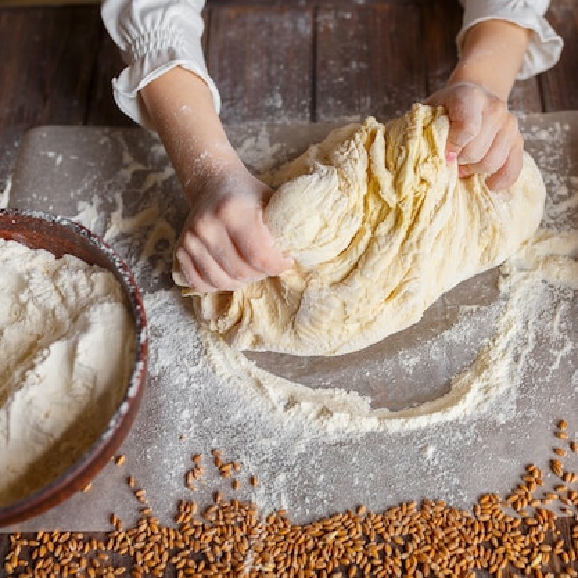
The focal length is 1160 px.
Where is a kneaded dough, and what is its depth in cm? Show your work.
Location: (373, 237)
Edge pixels: (212, 329), (526, 154)
Apparent span = √((526 − 212)² + (329 − 154)²) = 359 px
Real span ≈ 31.3 cm
Depth = focal length × real span ÷ apparent span = 1160 × 31.3 ÷ 359 = 101.1 cm
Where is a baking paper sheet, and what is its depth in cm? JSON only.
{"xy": [402, 368], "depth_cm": 105.4}
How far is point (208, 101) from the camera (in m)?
1.078
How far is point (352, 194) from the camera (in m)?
0.988
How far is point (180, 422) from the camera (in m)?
1.028
